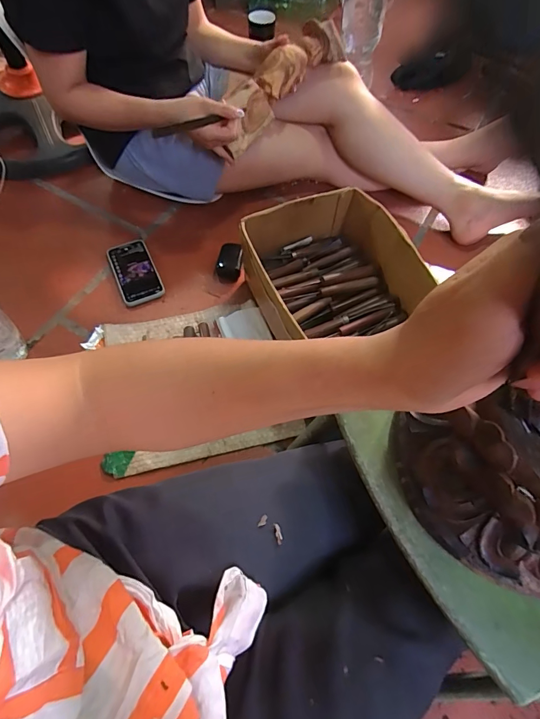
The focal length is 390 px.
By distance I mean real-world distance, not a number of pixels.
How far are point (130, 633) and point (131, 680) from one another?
0.024 metres

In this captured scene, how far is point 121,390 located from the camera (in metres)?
0.241

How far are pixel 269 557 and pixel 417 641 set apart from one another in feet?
0.459

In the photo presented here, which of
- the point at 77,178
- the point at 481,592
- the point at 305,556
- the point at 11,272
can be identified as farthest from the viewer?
the point at 77,178

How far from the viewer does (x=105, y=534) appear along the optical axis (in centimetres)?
33.3

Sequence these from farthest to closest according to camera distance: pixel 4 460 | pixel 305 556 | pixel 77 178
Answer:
pixel 77 178 → pixel 305 556 → pixel 4 460

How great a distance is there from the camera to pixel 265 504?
378mm

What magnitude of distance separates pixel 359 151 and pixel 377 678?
894mm

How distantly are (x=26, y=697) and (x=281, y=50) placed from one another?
88.1 centimetres

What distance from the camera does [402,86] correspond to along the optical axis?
1.099m

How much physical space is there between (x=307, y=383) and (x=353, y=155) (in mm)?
821

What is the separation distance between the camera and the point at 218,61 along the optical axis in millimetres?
835

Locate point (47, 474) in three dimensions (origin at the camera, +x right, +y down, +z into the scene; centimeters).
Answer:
(-32.4, 16.7, 57.4)

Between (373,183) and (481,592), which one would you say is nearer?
(481,592)

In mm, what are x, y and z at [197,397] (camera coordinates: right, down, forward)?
(-42, 22, 231)

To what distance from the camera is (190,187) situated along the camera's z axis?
32.80 inches

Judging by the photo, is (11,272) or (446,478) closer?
(446,478)

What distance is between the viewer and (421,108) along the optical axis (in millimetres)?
1084

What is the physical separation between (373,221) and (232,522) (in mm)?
563

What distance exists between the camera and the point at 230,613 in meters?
0.302

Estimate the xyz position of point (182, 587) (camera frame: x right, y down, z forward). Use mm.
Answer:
(-71, 186, 321)

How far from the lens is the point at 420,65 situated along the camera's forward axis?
1.052 metres

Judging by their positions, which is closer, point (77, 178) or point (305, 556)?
point (305, 556)
